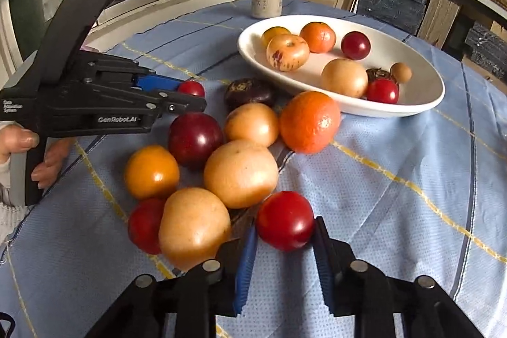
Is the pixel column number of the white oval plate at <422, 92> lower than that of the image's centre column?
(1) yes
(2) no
(2) no
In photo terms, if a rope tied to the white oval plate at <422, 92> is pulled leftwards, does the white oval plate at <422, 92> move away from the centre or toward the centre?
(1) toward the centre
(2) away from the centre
(1) toward the centre
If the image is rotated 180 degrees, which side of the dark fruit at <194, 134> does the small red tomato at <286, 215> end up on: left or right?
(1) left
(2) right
(1) left
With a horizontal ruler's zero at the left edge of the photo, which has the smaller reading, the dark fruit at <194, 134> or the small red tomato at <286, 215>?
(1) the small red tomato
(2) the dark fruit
(2) the dark fruit
